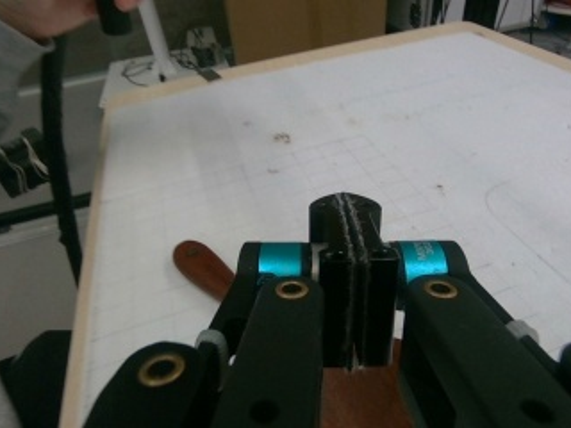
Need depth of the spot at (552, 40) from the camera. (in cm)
216.3
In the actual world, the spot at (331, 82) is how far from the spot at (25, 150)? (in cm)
158.9
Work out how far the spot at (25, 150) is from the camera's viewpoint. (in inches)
63.2
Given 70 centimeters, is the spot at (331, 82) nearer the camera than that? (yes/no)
Yes.
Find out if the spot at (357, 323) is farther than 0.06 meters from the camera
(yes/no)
Yes.
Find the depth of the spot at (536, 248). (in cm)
23.6
